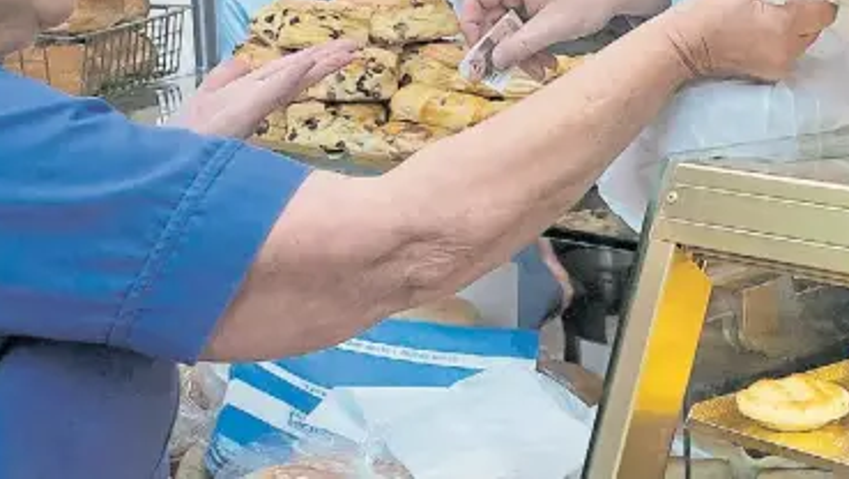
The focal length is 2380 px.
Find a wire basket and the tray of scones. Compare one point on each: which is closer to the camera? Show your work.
Wire basket: at (109, 54), depth ~ 296.8 cm
Tray of scones: at (380, 79), depth ~ 256.2 cm
Comparison: 256.2 < 296.8
Closer: tray of scones
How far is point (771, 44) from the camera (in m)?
2.000
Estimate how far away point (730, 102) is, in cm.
207.4
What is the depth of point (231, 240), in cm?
173.3
